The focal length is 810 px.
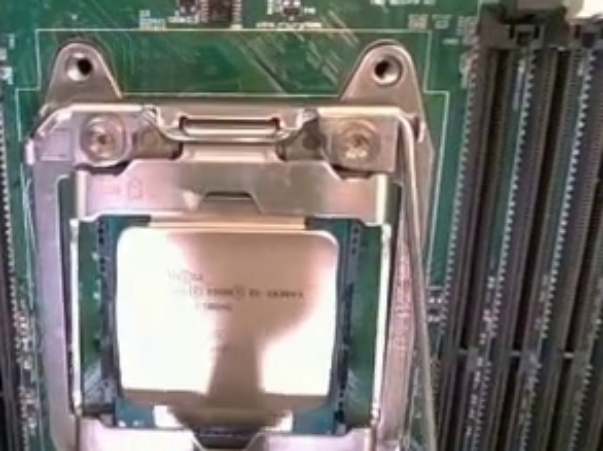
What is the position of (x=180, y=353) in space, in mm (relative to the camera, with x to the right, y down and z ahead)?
(-24, 25, 159)

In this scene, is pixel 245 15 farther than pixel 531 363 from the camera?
No

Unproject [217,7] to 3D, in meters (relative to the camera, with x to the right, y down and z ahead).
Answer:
(-0.016, -0.039, 0.148)

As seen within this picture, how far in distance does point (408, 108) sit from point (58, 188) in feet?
0.220

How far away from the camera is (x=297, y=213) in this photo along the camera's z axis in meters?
0.153

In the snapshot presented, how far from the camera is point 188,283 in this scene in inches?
6.10

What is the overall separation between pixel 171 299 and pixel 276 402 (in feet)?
0.101

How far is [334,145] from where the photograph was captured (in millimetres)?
151

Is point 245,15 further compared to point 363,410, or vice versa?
point 363,410

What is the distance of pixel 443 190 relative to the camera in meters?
0.159

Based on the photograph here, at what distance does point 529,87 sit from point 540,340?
50 millimetres

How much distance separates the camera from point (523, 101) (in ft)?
0.505

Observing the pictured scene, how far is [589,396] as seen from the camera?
17.3 centimetres

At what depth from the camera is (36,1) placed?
0.145 meters

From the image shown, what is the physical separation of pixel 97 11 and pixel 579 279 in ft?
0.342

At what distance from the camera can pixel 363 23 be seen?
0.151 m

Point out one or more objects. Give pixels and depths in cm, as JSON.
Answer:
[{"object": "socket", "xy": [105, 396], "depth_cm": 16.4}, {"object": "cpu", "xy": [227, 311], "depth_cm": 15.7}]
